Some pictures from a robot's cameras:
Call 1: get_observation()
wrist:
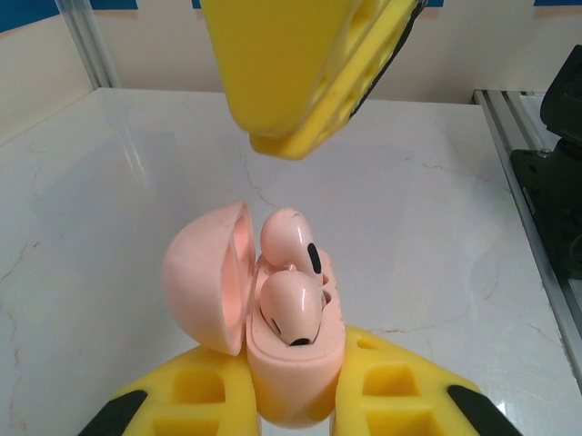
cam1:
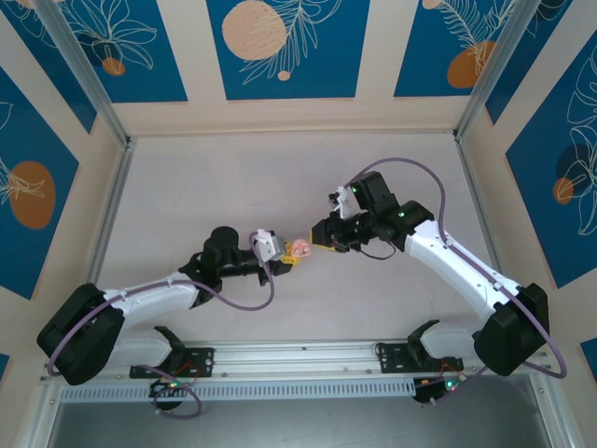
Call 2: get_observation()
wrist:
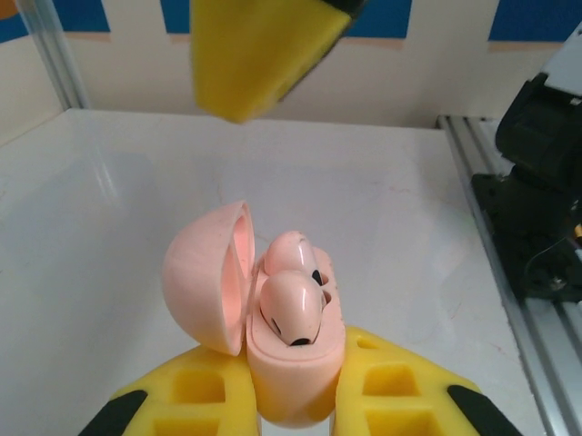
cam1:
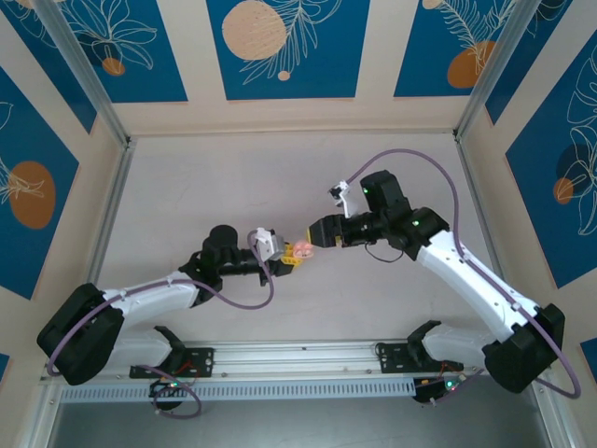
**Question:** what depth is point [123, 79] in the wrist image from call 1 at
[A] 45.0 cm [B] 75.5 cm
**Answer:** B

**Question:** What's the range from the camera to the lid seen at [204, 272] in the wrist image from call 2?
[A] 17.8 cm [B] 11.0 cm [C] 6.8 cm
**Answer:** C

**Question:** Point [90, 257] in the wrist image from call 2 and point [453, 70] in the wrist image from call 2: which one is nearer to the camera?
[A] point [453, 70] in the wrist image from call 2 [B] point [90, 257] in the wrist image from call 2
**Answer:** B

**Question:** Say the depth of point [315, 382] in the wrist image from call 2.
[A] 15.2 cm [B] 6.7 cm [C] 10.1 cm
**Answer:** B

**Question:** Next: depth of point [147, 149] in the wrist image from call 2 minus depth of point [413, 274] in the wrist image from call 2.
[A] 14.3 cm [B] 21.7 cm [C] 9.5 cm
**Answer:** B

